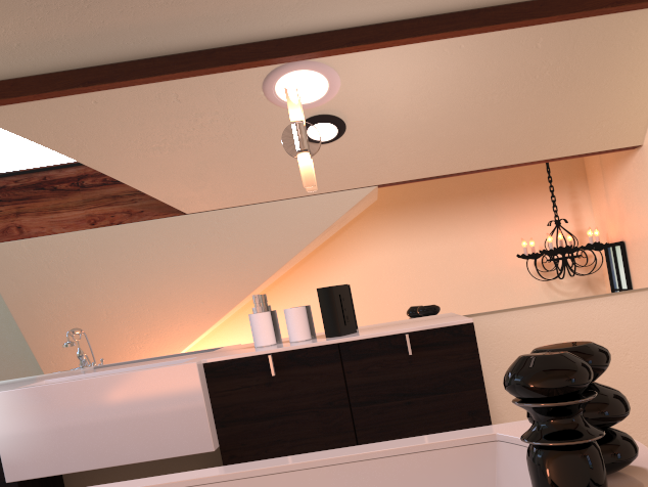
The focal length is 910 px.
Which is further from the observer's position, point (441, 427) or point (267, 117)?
point (267, 117)

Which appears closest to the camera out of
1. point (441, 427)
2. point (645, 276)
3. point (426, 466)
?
point (426, 466)

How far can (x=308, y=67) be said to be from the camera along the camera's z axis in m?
3.14

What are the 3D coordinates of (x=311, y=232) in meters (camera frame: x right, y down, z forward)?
(-0.04, -0.03, 3.09)

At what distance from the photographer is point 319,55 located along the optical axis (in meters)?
3.14

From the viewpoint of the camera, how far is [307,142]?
3044 millimetres

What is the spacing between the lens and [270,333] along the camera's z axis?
2.96 metres

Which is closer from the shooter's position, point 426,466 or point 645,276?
point 426,466

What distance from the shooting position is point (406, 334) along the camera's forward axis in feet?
8.84

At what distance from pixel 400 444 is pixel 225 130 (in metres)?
1.59

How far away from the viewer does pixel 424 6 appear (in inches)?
124

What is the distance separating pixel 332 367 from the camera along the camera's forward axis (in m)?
2.70

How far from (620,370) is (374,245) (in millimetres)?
949

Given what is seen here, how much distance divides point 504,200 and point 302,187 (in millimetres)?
685

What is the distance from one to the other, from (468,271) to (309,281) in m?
0.54

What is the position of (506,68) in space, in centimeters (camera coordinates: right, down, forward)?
(62, -59, 310)

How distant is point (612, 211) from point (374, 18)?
103cm

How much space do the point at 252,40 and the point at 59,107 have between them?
69 centimetres

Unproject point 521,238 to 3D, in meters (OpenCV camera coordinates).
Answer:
(0.67, -0.02, 3.05)

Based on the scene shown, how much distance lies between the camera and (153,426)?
2.65m

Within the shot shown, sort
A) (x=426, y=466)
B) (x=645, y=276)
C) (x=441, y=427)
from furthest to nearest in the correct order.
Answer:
(x=645, y=276), (x=441, y=427), (x=426, y=466)

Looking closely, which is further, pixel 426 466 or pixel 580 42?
pixel 580 42

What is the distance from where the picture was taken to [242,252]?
3.10 m
